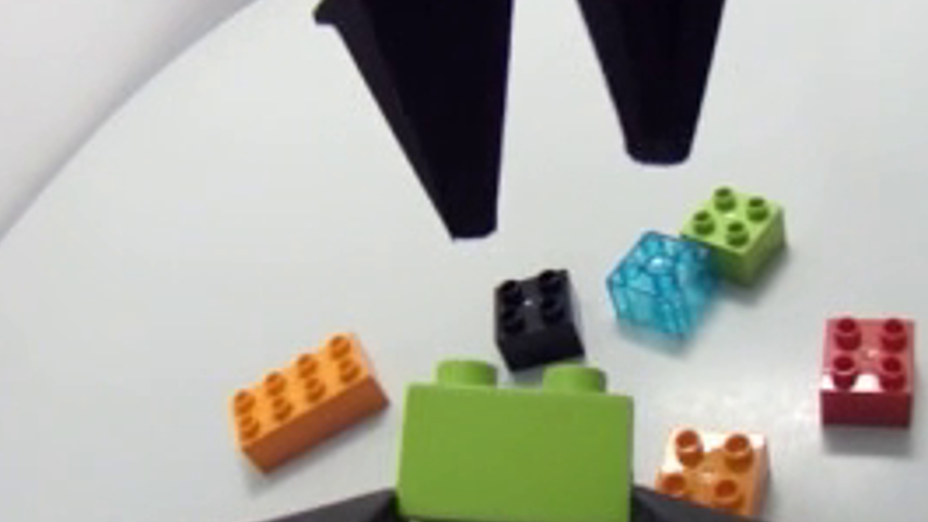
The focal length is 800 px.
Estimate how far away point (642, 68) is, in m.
0.121
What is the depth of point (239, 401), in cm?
32.4
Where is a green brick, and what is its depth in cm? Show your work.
Position in the image: (516, 453)
Endpoints: (397, 448), (632, 448)
Apparent size = 632 - 397 = 235 px
Actual size ≈ 3.2 cm
Depth = focal length · actual size / apparent size = 800 · 3.2 / 235 = 10.9 cm
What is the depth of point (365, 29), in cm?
19.0
